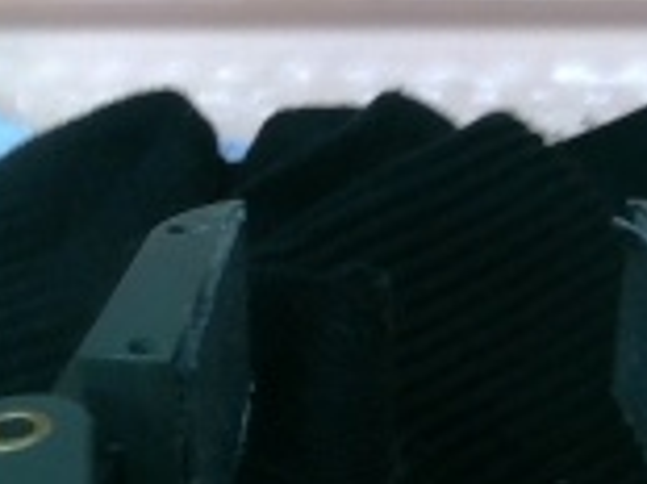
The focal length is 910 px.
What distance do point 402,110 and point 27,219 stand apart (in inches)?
2.54

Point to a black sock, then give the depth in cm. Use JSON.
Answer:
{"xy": [461, 335], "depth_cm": 13.6}

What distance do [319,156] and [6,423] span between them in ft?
0.297

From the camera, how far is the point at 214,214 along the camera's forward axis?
103 millimetres

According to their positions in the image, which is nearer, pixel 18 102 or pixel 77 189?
pixel 77 189

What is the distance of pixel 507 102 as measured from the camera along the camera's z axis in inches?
7.66

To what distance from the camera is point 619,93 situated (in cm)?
19.2

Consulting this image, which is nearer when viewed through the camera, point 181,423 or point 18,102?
point 181,423

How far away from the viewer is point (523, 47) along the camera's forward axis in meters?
0.201

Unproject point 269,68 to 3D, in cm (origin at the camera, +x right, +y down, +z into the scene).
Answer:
(-1.2, -4.0, 20.8)

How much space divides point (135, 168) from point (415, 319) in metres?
0.054

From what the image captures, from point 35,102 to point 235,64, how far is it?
0.154 feet

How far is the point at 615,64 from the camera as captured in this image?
19.6cm

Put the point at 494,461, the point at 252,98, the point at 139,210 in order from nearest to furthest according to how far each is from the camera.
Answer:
the point at 494,461 < the point at 139,210 < the point at 252,98

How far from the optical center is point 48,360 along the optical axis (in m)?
0.120

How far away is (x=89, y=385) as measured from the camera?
7.3 cm

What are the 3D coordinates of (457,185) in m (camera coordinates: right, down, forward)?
(0.020, -0.008, 0.134)

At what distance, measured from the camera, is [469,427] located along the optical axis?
12.0cm
